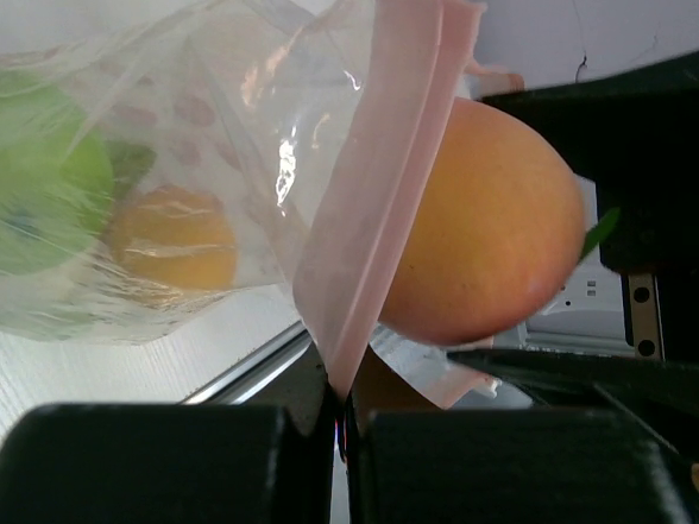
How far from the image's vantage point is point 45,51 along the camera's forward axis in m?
0.29

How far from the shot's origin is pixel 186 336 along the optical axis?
37.8 centimetres

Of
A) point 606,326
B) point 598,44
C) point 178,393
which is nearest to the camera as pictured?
point 178,393

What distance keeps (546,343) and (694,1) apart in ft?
1.97

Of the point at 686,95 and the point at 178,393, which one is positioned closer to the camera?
the point at 686,95

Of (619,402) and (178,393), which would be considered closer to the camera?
(619,402)

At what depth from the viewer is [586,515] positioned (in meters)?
0.03

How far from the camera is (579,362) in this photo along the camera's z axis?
0.408 feet

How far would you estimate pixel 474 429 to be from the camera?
0.110ft

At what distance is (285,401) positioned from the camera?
0.08 m

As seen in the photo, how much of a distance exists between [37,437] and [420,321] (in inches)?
3.79

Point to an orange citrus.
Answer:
(174, 235)

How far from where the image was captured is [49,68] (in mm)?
291

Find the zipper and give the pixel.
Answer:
[376, 181]

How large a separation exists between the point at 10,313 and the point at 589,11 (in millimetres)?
813

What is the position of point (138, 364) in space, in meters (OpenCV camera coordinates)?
(-0.160, 0.077, 0.348)

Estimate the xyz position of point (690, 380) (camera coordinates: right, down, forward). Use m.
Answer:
(0.086, 0.030, 0.117)

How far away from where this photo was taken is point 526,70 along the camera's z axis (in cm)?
77.7

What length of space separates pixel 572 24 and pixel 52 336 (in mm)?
795
